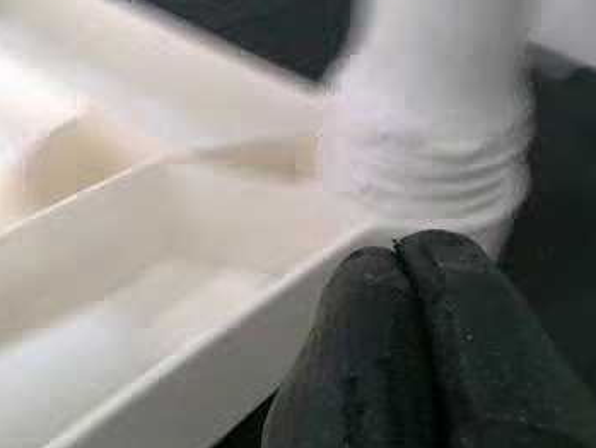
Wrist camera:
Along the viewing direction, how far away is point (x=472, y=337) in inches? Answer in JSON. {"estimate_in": 2.7}
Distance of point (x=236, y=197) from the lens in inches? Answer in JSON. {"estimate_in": 8.0}
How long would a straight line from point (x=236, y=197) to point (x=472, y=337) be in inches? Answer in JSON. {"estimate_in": 5.6}
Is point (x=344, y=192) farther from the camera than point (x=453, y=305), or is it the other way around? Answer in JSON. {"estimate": "point (x=344, y=192)"}
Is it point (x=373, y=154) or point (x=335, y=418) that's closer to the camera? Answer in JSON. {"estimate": "point (x=335, y=418)"}
